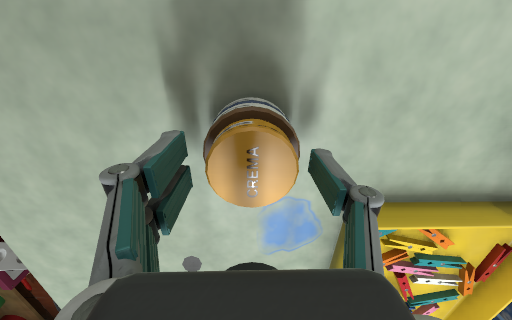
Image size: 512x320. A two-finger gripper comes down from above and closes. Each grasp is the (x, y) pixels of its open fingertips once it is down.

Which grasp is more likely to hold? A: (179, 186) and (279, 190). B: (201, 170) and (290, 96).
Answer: B

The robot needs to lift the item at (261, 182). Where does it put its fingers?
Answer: [[192, 148], [309, 144]]

